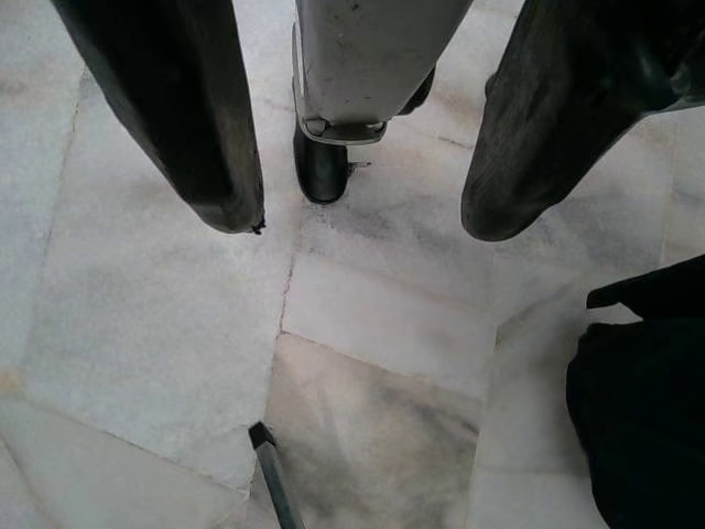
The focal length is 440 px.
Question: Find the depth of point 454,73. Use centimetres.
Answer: 61.2

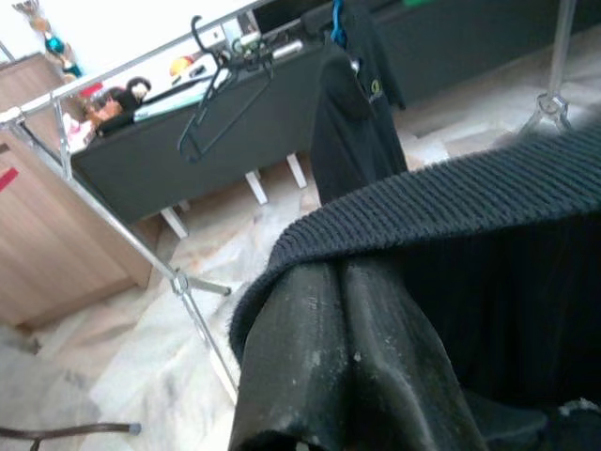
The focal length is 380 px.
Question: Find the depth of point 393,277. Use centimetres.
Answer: 6.6

